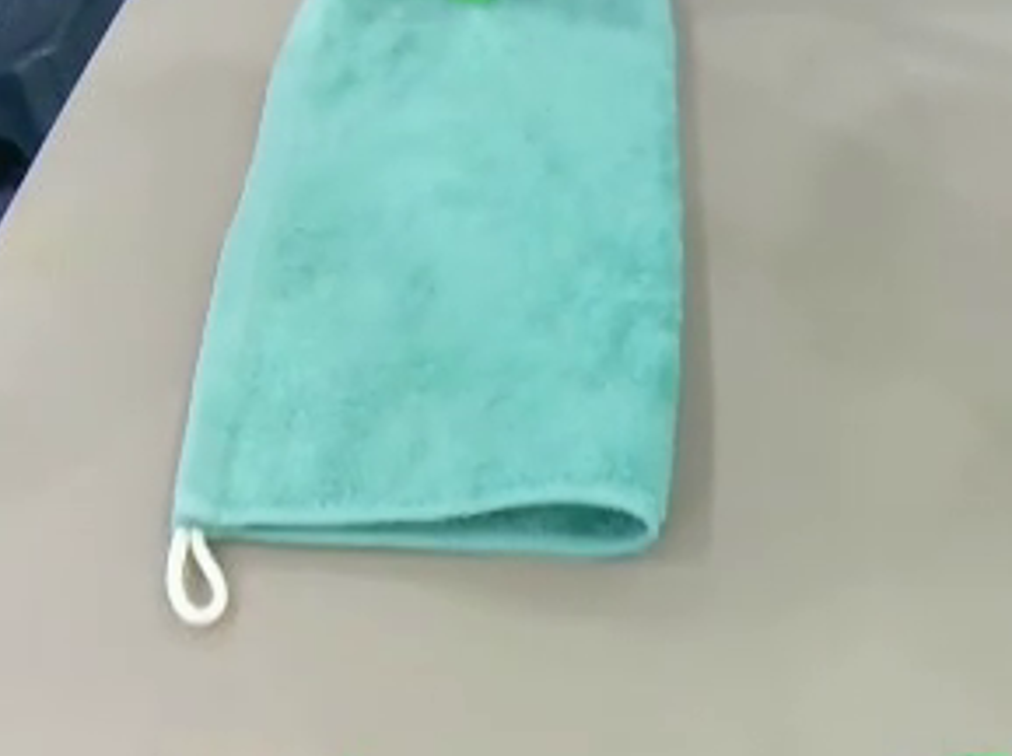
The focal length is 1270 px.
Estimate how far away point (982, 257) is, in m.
0.498
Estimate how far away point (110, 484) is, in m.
0.414
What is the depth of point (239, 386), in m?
0.437
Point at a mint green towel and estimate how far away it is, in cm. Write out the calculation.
Pixel: (442, 320)
Opposite edges: (218, 271), (681, 271)
Size in pixels = 681 − 218 = 463 px
Physical size ≈ 17.8 cm
Distance = focal length × physical size ÷ size in pixels = 1270 × 17.8 ÷ 463 = 48.8 cm
